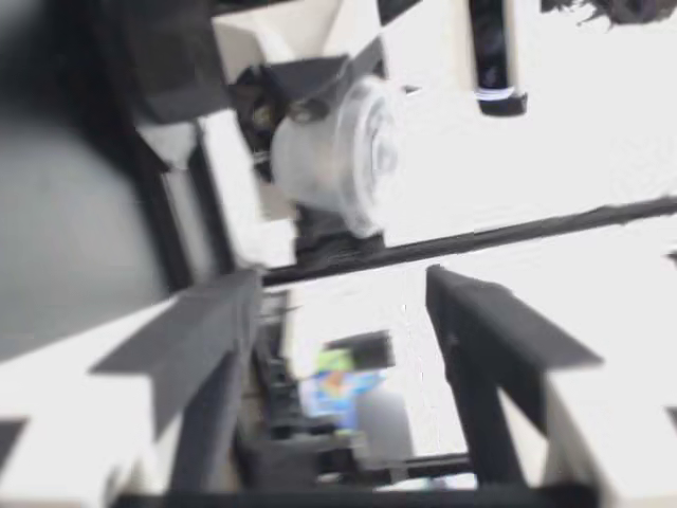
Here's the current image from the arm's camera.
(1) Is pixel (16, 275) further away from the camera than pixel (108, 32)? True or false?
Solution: false
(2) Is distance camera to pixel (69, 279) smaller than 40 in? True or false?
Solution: true
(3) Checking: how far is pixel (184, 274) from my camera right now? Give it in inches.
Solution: 24.7
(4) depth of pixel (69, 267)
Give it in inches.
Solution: 16.6
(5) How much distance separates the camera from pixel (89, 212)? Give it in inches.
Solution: 18.2
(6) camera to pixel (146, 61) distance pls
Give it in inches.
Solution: 21.0
